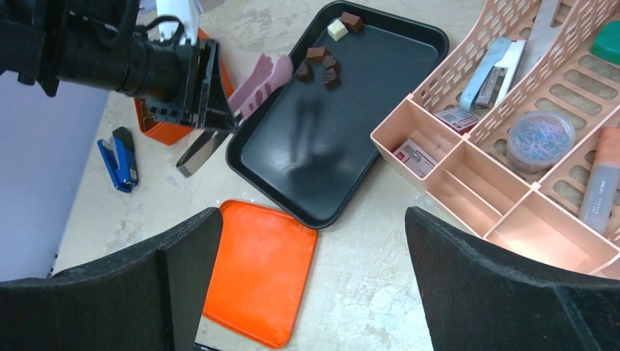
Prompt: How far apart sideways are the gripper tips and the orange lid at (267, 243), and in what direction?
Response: Relative to the jaws, the side-to-side position of the orange lid at (267, 243) is 73 mm to the left.

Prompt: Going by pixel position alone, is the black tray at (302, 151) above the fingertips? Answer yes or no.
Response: Yes.

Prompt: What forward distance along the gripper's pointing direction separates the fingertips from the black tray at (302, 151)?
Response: Only counting the approach direction, the black tray at (302, 151) is forward of the fingertip plane by 275 mm.

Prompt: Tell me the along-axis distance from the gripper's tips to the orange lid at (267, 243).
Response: Ignoring sideways offset, the orange lid at (267, 243) is ahead of the fingertips along the approach axis by 149 mm.

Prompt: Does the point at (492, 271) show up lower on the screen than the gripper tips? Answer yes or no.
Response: Yes.

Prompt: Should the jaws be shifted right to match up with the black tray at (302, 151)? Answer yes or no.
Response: no

